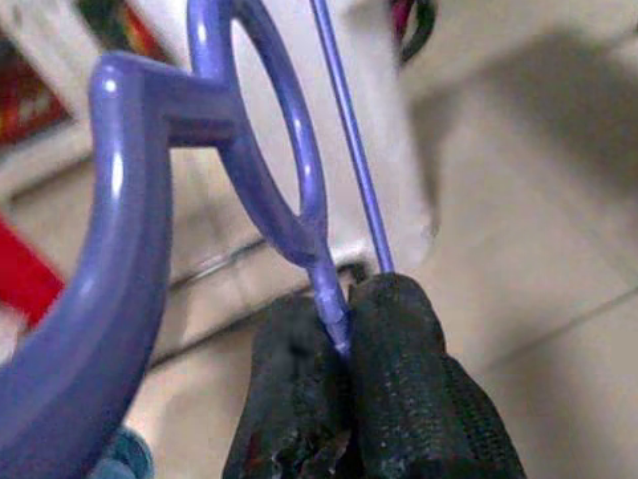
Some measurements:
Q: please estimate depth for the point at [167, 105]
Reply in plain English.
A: The depth is 6.1cm.
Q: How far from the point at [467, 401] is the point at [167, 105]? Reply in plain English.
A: It's about 4.8cm.
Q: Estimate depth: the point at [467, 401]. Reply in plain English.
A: The point at [467, 401] sits about 6.2cm away.
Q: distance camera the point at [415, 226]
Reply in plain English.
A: About 79.9cm from the camera.
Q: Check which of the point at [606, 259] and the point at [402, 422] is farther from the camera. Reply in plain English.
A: The point at [606, 259] is deeper.
